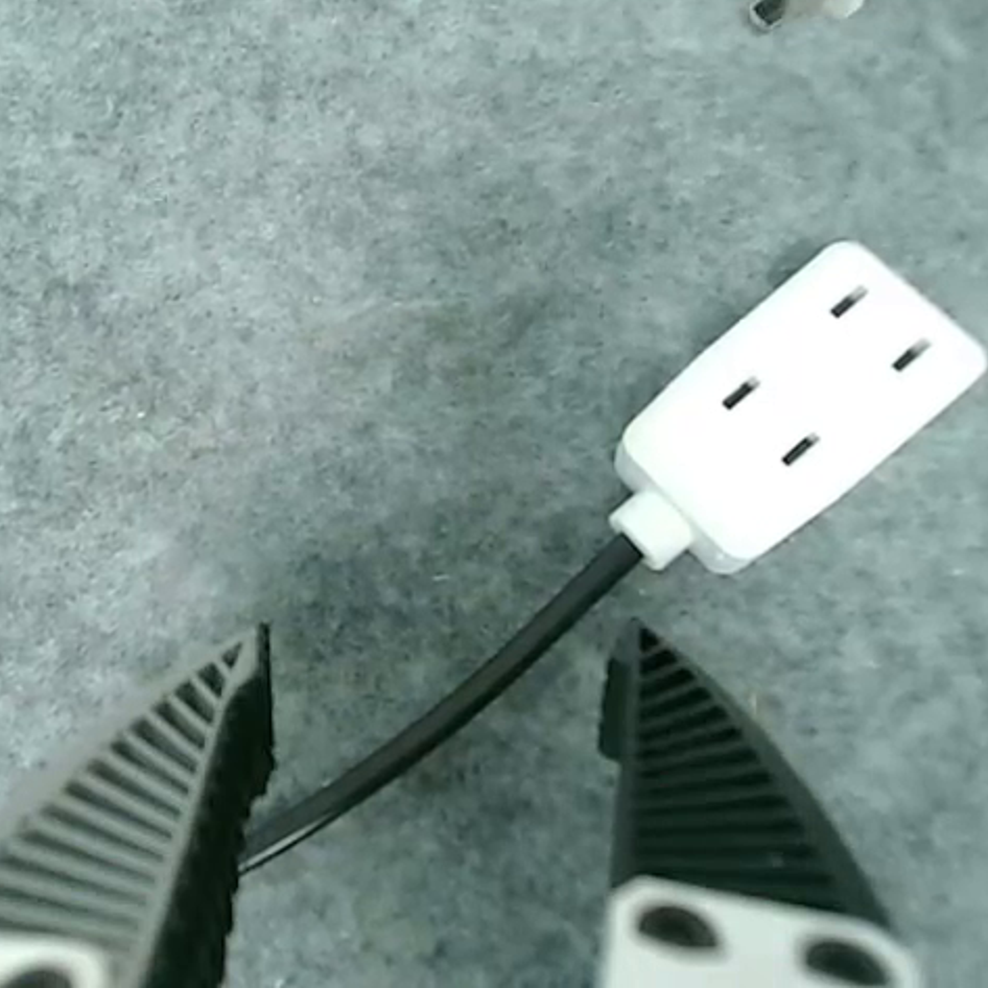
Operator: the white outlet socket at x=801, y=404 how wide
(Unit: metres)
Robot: 0.030 metres
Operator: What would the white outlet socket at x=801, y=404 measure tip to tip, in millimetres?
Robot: 49 millimetres
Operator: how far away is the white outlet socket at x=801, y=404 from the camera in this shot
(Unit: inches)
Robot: 5.7 inches
